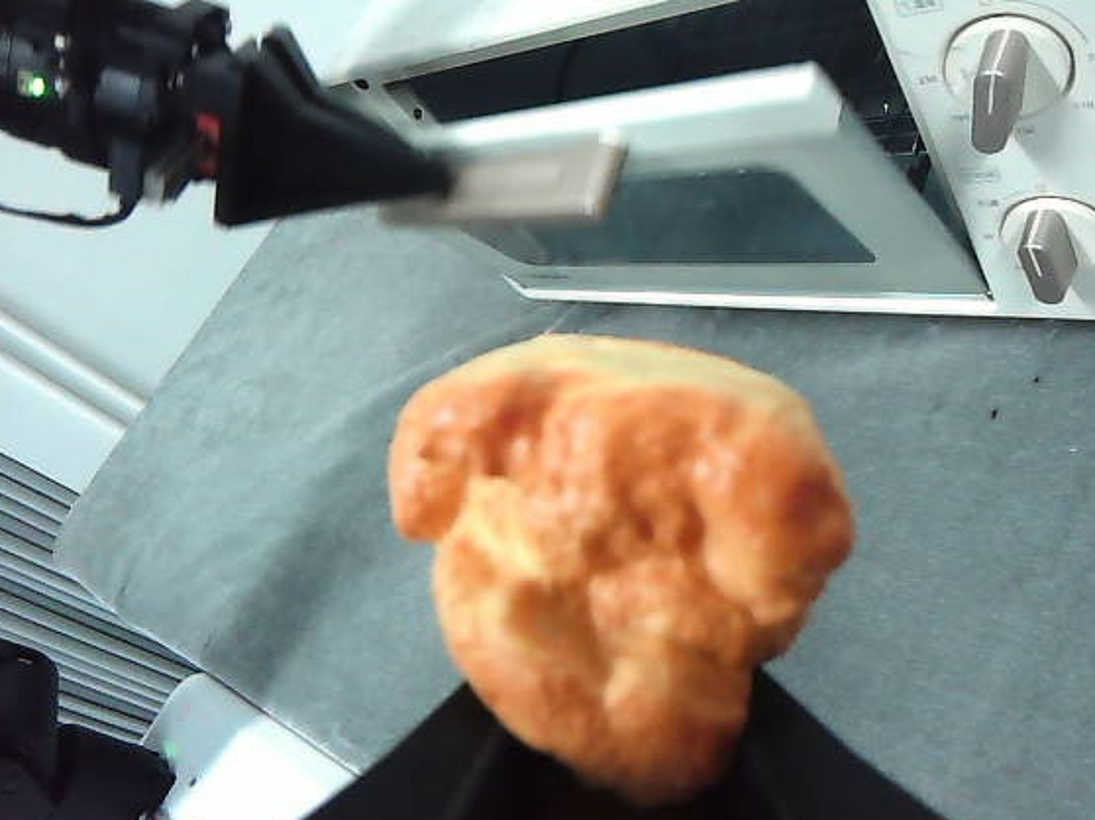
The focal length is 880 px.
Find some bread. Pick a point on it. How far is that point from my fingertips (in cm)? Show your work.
Where the fingertips would meet: pixel (621, 649), depth ~ 12.3 cm
Bread: pixel (617, 560), depth ~ 8.2 cm
Forward = object depth - fingertip depth = 8.2 - 12.3 = -4.1 cm
Right of the fingertips ~ -0.1 cm
Down from the fingertips ~ -1.8 cm
Straight-line distance = sqrt(forward**2 + right**2 + down**2) = sqrt((-4.1)**2 + (-0.1)**2 + (-1.8)**2) = 4.5 cm
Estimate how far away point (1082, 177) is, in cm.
28.7
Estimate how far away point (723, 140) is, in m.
0.316
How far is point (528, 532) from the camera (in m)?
0.081
